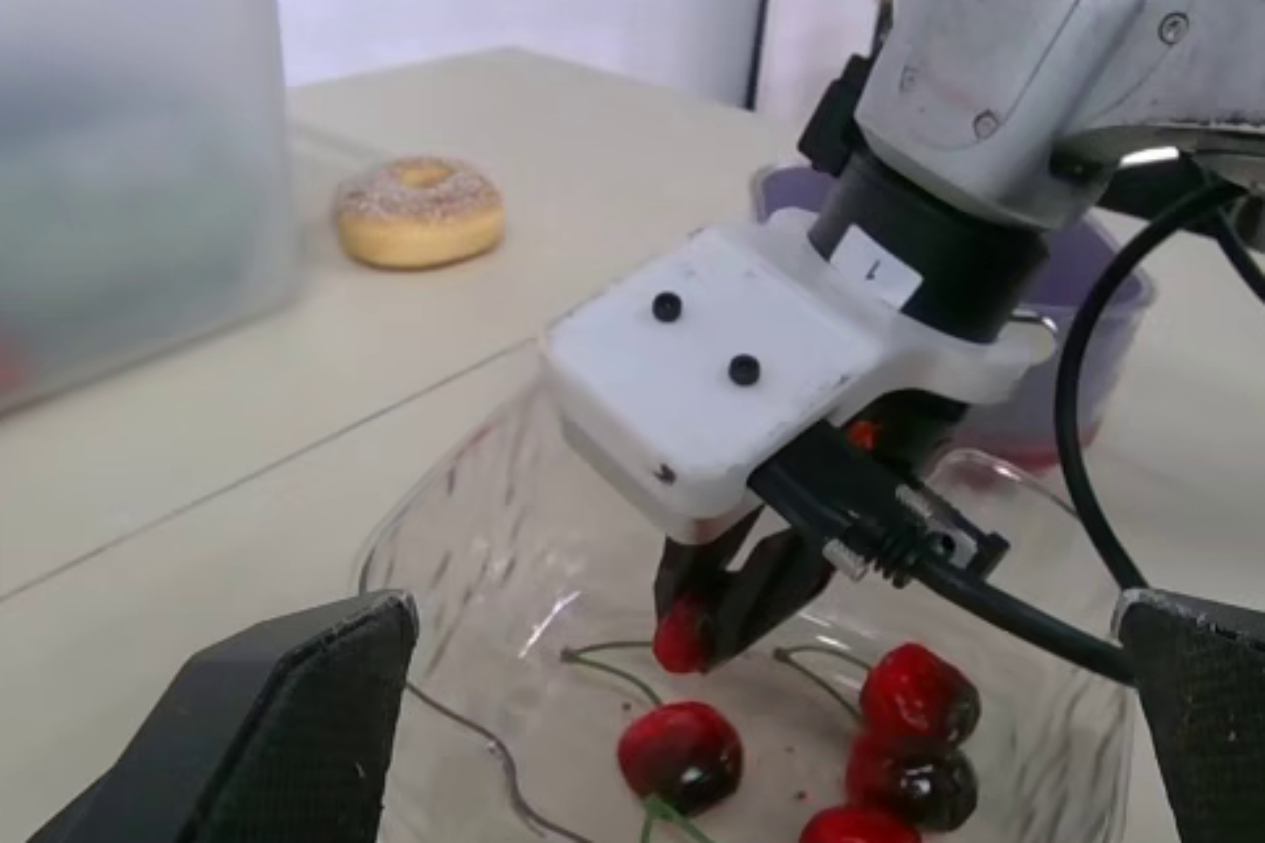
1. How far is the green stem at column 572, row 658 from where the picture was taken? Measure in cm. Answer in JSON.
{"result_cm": 29.4}
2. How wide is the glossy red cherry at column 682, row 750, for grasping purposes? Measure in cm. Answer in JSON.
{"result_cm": 2.9}
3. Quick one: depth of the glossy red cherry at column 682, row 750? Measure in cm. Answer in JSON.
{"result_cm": 25.3}
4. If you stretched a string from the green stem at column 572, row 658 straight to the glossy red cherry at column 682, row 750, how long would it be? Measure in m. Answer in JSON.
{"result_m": 0.055}
